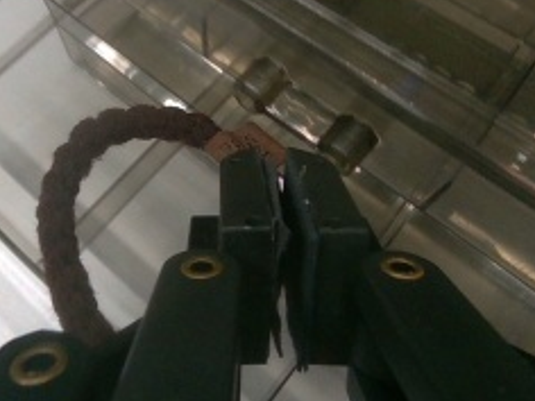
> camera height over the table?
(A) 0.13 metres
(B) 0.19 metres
(B)
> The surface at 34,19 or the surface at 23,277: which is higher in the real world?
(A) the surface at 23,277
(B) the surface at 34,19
(B)
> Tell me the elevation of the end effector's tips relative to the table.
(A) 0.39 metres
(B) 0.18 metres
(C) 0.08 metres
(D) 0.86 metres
(C)
